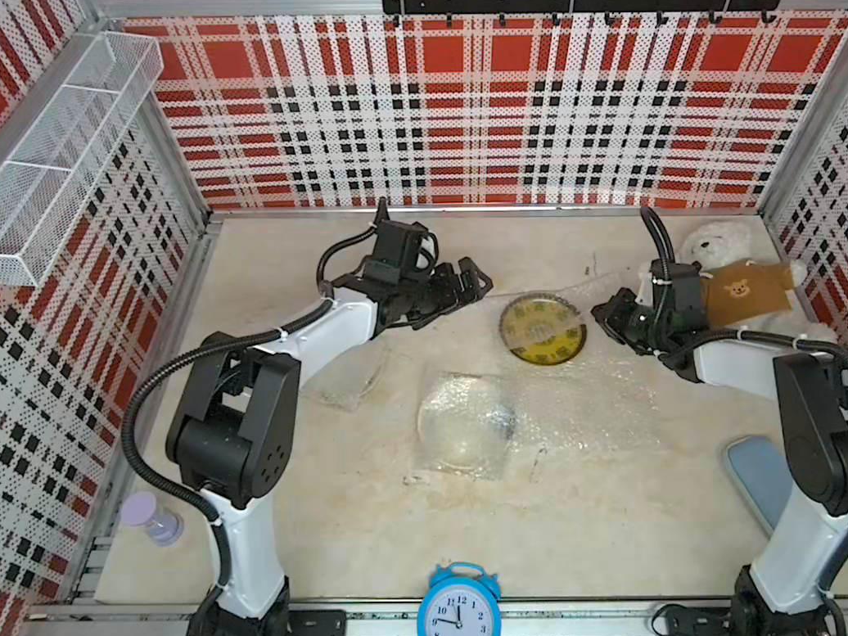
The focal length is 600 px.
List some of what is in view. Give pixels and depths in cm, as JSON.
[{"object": "white wire mesh basket", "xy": [12, 235], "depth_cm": 69.4}, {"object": "blue alarm clock", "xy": [459, 609], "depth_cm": 75.0}, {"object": "black hook rail", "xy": [607, 5], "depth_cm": 90.4}]
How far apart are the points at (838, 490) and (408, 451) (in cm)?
58.0
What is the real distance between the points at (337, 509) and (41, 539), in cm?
39.0
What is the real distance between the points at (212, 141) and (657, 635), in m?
1.078
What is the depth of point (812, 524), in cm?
55.1
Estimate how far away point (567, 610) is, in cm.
77.9
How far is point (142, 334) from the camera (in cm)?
105.1
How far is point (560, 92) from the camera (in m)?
1.077
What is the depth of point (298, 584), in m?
0.797
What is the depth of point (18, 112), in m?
0.760
